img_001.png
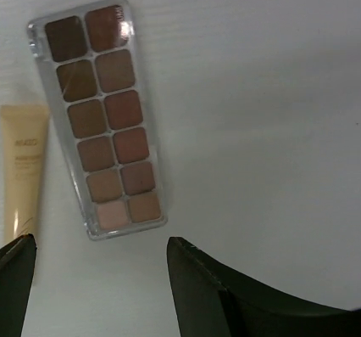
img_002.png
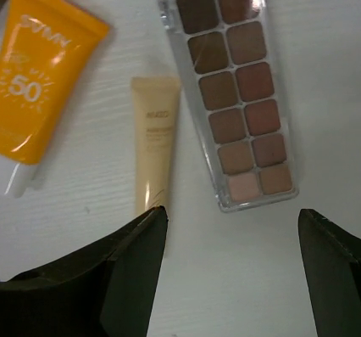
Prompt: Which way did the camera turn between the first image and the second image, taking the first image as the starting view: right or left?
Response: left

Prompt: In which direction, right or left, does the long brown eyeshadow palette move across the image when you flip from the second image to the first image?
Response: left

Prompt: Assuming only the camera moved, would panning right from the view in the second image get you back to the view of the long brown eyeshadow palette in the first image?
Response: yes

